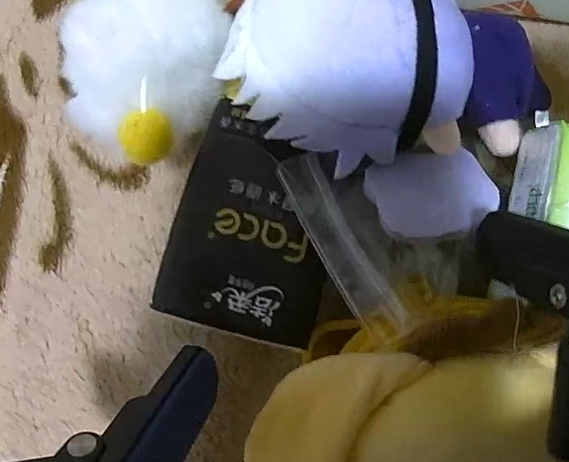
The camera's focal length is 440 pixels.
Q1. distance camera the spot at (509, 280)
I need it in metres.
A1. About 0.096 metres.

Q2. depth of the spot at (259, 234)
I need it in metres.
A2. Roughly 0.118 metres from the viewpoint.

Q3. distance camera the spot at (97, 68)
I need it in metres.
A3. Maybe 0.112 metres.

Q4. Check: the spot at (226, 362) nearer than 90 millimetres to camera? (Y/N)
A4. N

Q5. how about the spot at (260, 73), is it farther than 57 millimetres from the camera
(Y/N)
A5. Y

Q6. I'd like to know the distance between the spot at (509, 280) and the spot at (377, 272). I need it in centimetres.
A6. It's about 3.3 centimetres.

